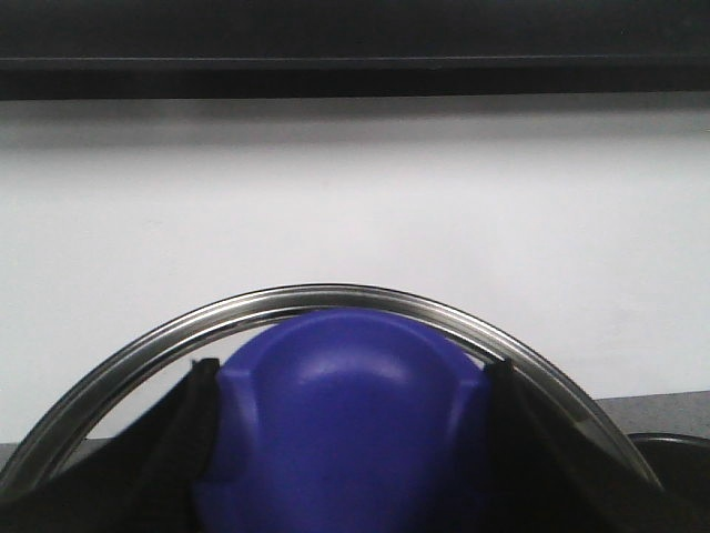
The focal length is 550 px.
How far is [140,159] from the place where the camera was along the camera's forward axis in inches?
15.14

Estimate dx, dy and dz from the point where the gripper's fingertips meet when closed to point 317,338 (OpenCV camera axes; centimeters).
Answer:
(-0.8, -1.3, 0.1)

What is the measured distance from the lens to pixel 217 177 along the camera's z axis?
15.58 inches

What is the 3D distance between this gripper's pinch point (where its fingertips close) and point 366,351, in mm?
10

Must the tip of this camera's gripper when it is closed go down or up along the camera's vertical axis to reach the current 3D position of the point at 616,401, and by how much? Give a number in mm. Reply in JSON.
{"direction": "down", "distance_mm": 116}

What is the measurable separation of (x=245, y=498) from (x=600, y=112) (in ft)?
1.30

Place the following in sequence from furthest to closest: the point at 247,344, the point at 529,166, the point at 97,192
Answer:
the point at 529,166 > the point at 97,192 > the point at 247,344

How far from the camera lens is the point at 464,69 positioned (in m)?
0.32

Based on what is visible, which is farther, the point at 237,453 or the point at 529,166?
the point at 529,166

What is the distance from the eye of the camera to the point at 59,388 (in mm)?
458

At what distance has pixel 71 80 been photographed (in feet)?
0.99

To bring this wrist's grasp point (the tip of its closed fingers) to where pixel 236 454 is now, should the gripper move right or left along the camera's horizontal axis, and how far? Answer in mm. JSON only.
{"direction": "left", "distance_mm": 21}

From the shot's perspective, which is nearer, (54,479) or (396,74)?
(54,479)

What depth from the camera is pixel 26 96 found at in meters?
0.31

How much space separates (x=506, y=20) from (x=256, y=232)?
225mm

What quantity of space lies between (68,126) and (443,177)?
10.42 inches

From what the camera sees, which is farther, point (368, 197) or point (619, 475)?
point (368, 197)

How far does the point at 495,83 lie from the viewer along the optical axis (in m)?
0.32

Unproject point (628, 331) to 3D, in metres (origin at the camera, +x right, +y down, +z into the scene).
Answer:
(0.242, 0.077, 0.490)

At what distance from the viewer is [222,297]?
0.44 metres

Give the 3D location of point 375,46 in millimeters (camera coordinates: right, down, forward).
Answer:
(11, -113, 313)

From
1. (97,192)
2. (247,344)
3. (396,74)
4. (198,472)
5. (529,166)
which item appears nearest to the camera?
(198,472)

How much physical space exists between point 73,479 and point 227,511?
33mm

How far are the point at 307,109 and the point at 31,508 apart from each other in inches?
13.52

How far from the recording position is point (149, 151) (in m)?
0.38

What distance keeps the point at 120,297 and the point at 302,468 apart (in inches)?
14.35

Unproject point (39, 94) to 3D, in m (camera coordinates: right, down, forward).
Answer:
(-0.176, -0.083, 0.307)
